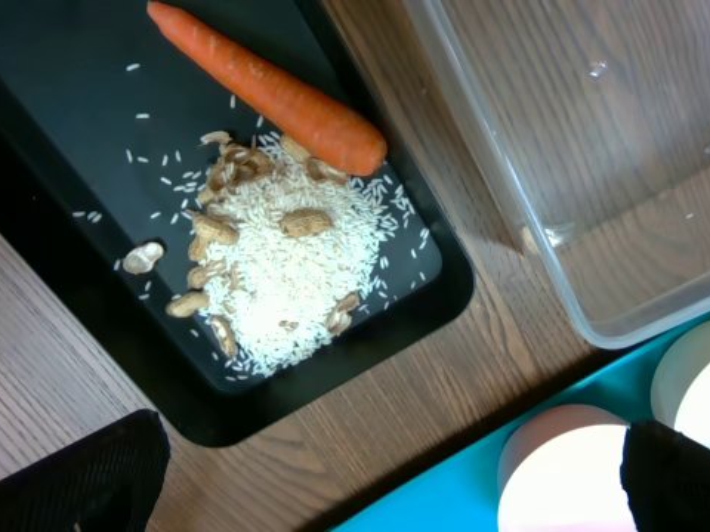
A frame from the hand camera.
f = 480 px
- the camera and the black tray @ column 42, row 164 less than 0.6 metres apart? Answer yes or no.
- yes
- What distance is the pink bowl @ column 565, row 473 from the camera at (m)? A rough figure will do.
- about 0.28 metres
- I'd like the distance from the camera to the surface at column 206, row 209. [m] A rough figure will do.
- about 0.27 metres
- Depth estimate for the surface at column 500, row 458, please. [m] A rough figure will do.
- about 0.33 metres
- Find the distance between the surface at column 530, row 420 and the camera. [m] A rough figure will do.
- about 0.31 metres
- How far back from the lens is the surface at column 138, row 358 (m)? A rough figure will do.
- about 0.28 metres
- In this picture, how far from the camera is the surface at column 207, row 169 (m)? A rough figure will do.
- about 0.27 metres
- What's the length of the vector from the pink bowl @ column 565, row 473 to the black tray @ column 42, row 164 (m)? A rough figure will do.
- about 0.35 metres
